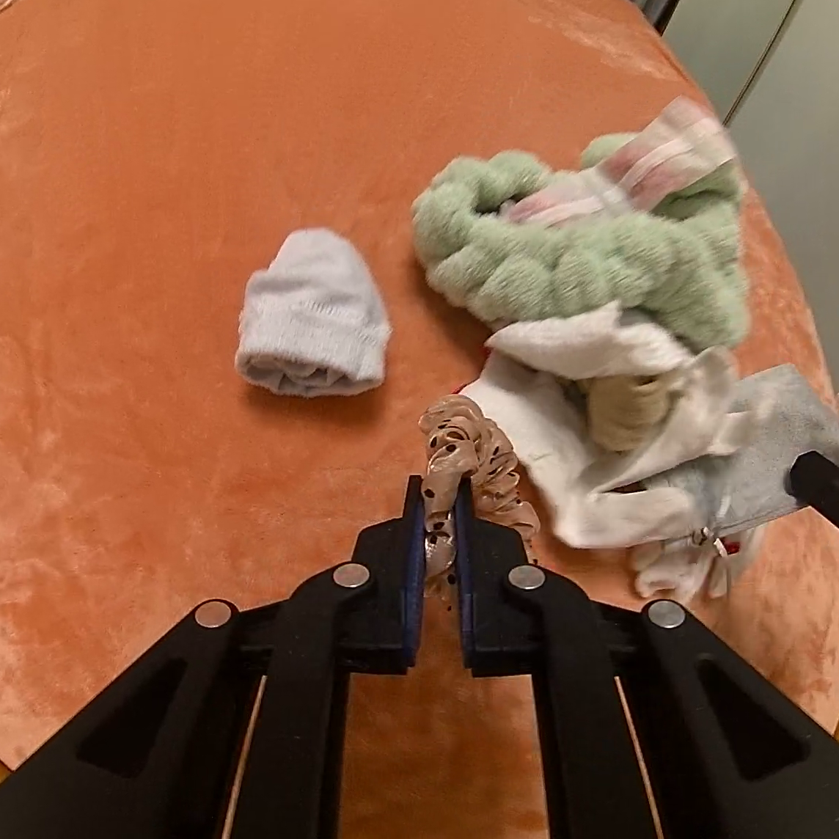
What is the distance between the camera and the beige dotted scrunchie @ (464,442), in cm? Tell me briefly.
The depth of the beige dotted scrunchie @ (464,442) is 12.6 cm.

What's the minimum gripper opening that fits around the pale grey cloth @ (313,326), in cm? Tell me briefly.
Measured across, the pale grey cloth @ (313,326) comes to 5.7 cm.

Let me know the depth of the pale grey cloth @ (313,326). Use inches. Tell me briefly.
The depth of the pale grey cloth @ (313,326) is 6.2 in.

